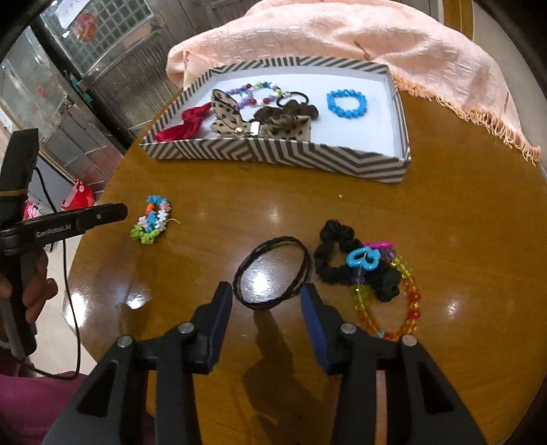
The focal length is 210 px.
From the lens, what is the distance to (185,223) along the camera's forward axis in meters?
0.206

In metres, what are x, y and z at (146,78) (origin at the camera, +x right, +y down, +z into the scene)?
(-0.547, -0.718, 0.656)

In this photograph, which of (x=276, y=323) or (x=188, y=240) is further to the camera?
(x=188, y=240)

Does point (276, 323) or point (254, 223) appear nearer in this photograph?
point (276, 323)

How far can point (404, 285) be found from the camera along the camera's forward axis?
129mm

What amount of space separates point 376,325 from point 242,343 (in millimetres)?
100

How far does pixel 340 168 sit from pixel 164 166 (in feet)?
0.759

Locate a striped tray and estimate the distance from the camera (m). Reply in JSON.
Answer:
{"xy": [274, 156], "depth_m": 0.193}

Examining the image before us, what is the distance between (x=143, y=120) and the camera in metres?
0.922

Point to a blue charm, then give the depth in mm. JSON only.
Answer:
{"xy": [356, 264], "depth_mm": 131}

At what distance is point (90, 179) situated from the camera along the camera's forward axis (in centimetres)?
169.3

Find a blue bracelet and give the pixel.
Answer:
(347, 103)

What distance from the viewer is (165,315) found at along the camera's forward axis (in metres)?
0.169

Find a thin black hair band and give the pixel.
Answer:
[272,270]

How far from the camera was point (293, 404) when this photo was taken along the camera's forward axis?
11.4cm

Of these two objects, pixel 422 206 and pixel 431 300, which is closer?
pixel 431 300

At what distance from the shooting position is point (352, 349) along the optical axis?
0.064 metres

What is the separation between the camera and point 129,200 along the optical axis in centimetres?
25.8

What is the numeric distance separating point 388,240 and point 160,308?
0.693ft

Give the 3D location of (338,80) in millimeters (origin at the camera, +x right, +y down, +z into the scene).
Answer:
(117, -242, 251)

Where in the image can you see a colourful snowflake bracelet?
[152,219]

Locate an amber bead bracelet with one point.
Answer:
[407, 301]

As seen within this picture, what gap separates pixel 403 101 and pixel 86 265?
54.4cm
